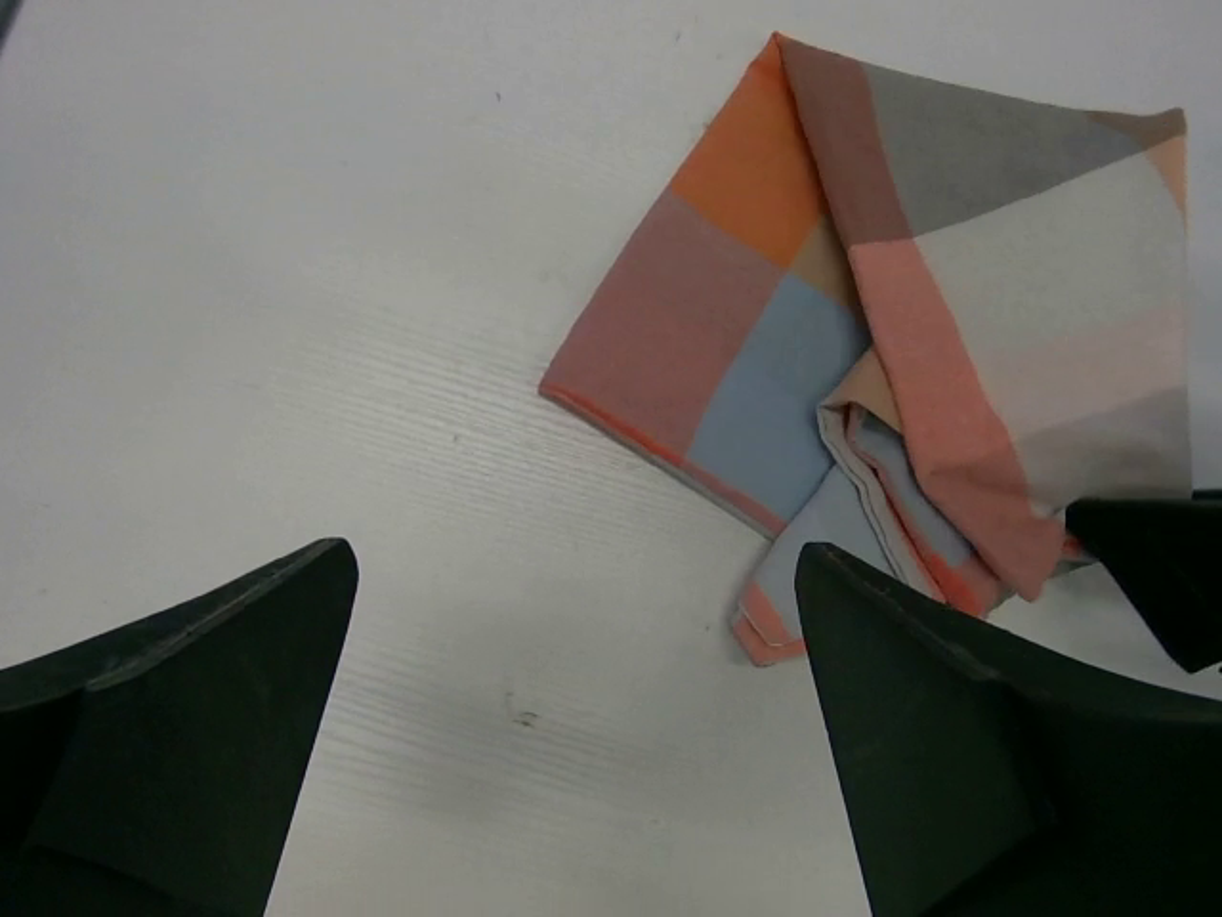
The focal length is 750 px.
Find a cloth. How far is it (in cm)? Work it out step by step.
Position in the image: (902, 281)
Edges: (559, 351), (1184, 343)
Span in pixels = sqrt((1184 - 559)^2 + (351 - 343)^2) = 625 px
True span: about 27.0 cm
Depth = focal length * true span / span in pixels = 750 * 27.0 / 625 = 32.4 cm
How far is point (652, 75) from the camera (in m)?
0.335
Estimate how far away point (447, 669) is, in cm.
29.8
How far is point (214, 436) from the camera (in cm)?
29.2
